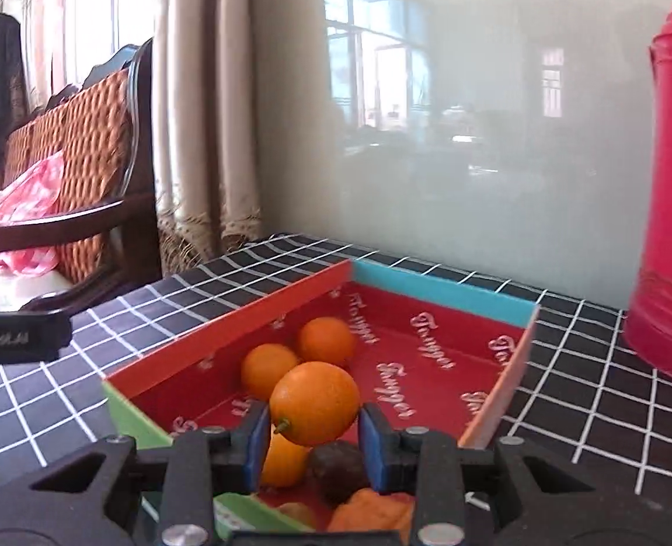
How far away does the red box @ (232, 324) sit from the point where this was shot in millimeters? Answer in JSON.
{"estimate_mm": 270}
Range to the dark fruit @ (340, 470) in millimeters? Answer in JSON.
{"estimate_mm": 185}
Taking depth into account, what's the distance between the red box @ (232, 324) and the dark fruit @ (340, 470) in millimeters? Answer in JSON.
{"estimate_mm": 124}
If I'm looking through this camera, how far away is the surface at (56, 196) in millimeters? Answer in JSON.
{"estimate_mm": 951}
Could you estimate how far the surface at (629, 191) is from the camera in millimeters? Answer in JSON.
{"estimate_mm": 387}
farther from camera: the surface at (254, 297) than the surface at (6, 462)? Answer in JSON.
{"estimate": true}
